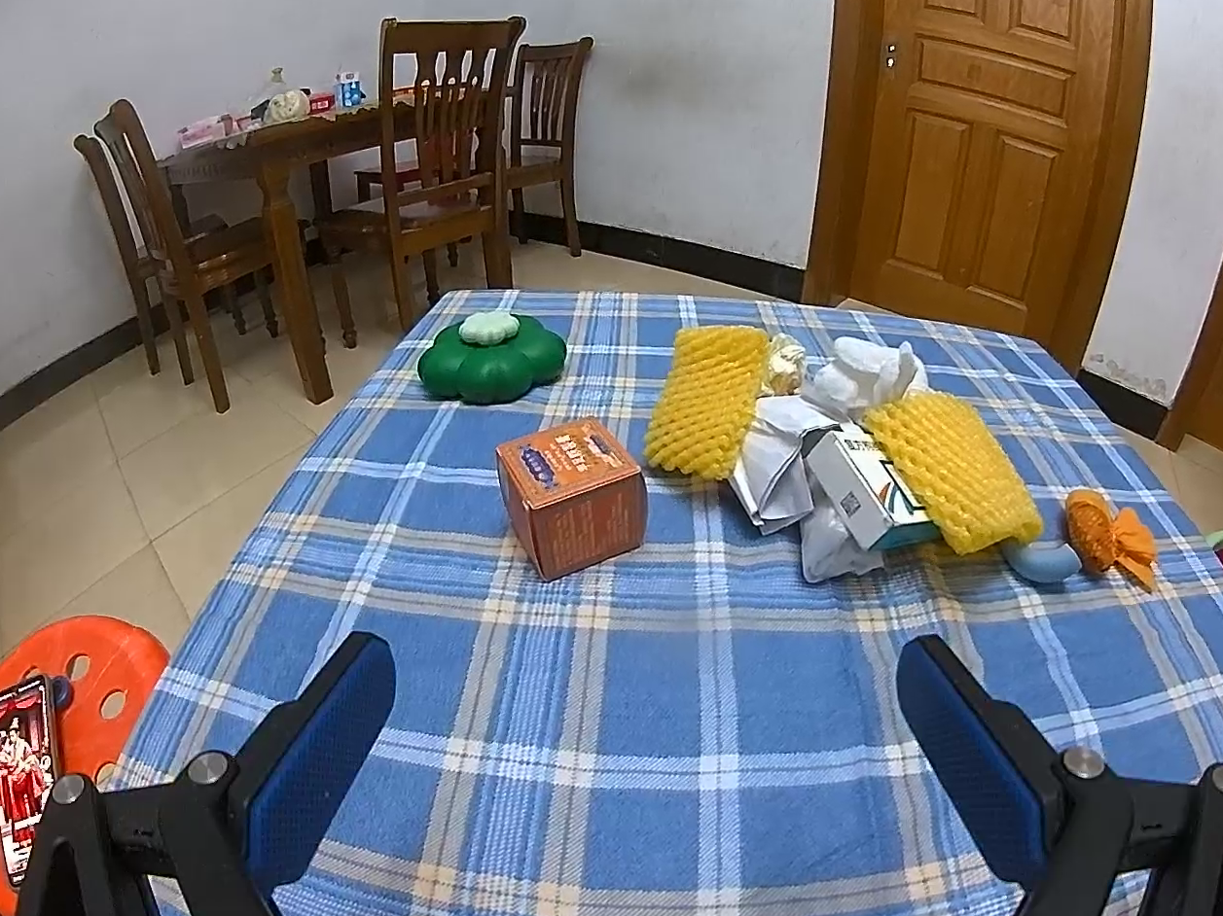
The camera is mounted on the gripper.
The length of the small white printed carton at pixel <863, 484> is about 5.8 cm.
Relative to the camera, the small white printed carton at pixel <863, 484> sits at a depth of 22.4 cm.
